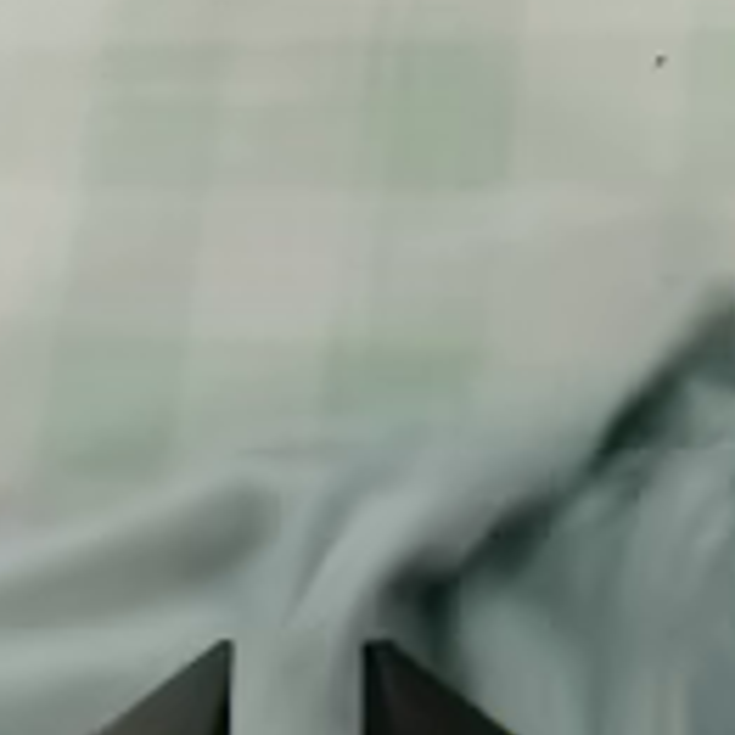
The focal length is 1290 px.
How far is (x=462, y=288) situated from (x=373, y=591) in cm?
7.6

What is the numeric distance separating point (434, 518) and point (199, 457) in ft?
0.208

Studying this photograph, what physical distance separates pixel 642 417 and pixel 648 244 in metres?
0.041

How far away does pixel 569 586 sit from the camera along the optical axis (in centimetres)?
29.2

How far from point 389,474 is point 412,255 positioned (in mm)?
54

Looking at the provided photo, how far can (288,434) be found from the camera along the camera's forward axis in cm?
31.9

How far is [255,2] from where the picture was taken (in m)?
0.347

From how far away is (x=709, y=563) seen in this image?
0.284 m

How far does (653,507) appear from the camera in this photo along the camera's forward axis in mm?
291

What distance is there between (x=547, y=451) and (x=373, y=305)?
57mm

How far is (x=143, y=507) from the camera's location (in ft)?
1.070

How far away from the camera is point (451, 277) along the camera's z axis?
31.5cm

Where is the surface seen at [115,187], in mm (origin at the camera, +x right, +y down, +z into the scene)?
(-68, -49, 347)

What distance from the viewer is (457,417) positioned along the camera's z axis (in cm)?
30.8

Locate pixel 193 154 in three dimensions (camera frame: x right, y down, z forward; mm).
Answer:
(-46, -57, 343)

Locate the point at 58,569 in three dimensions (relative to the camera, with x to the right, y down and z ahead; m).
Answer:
(-0.080, 0.053, 0.329)

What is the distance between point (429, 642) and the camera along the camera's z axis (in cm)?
29.9

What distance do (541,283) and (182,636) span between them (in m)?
0.123
